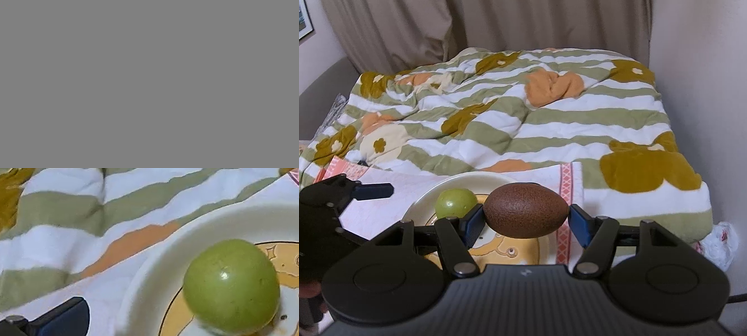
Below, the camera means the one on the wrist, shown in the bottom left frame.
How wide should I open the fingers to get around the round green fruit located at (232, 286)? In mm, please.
53 mm
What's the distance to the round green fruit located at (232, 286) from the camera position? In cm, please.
18.3 cm
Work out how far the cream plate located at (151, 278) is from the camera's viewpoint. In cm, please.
20.8 cm
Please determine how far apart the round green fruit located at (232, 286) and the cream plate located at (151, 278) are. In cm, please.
5.3 cm
